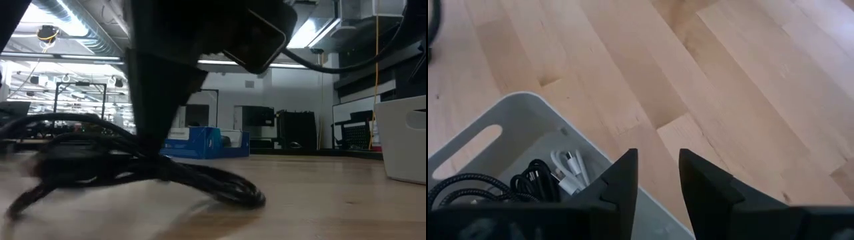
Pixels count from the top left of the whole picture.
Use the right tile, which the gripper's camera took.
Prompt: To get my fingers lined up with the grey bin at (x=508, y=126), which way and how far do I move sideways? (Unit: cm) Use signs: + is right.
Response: -12.9

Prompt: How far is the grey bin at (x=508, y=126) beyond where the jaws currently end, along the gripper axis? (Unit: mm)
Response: 84

